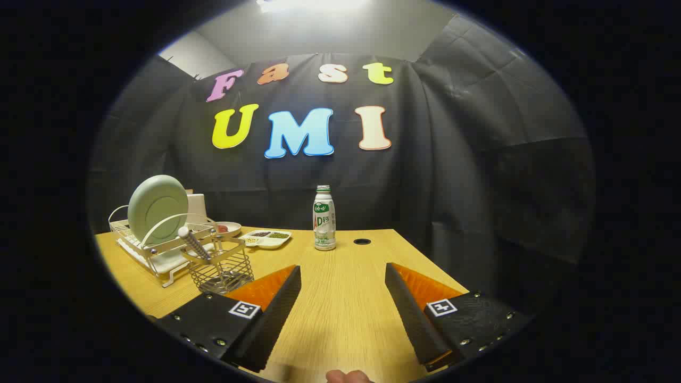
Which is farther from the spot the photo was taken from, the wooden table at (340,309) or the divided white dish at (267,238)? divided white dish
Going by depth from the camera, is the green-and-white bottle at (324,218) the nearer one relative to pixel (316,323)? no
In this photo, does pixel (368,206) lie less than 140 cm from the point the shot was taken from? yes
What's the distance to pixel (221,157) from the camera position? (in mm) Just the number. 748
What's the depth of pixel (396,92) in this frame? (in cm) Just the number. 80.2
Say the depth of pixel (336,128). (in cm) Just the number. 79.4
